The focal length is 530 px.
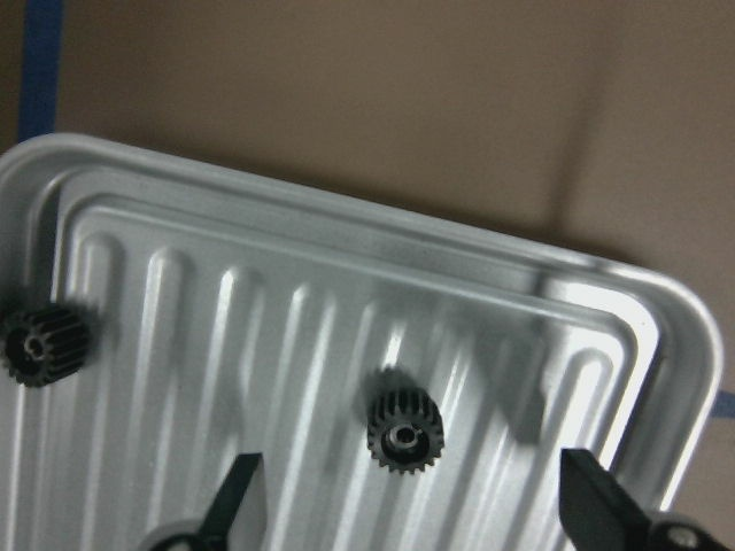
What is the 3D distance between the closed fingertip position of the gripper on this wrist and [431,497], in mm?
13

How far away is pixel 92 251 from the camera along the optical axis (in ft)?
0.488

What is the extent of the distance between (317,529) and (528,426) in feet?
0.240

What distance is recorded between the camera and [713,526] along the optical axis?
0.164 metres

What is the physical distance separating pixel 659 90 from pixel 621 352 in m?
0.071

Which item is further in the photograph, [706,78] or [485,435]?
[485,435]

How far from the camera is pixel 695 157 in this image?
0.139m

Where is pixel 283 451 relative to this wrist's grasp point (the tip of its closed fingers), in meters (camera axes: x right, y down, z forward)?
(-0.038, -0.004, 0.001)

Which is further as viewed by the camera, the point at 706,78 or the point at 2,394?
the point at 2,394

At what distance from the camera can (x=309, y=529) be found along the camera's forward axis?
167 mm

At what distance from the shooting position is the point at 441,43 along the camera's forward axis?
0.136 m

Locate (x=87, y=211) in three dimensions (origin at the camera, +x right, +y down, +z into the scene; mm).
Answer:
(-77, -17, 146)

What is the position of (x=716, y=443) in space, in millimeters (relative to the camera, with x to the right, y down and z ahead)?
(103, 50, 158)

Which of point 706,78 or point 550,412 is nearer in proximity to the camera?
point 706,78

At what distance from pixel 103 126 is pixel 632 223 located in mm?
145

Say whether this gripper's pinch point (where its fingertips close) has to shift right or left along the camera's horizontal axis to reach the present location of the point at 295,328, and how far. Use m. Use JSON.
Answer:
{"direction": "left", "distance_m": 0.033}

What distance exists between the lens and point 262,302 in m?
0.151

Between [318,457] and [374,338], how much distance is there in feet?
0.137

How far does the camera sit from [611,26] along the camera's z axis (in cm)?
13.3

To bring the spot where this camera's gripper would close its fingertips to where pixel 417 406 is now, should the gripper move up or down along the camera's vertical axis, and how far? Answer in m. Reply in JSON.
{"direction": "up", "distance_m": 0.021}

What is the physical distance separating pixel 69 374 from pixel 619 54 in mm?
172

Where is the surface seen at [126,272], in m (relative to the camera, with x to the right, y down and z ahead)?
(-0.068, -0.001, 0.150)

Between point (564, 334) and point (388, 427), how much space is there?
0.182ft

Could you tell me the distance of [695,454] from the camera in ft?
0.522

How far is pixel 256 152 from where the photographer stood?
14.4 cm
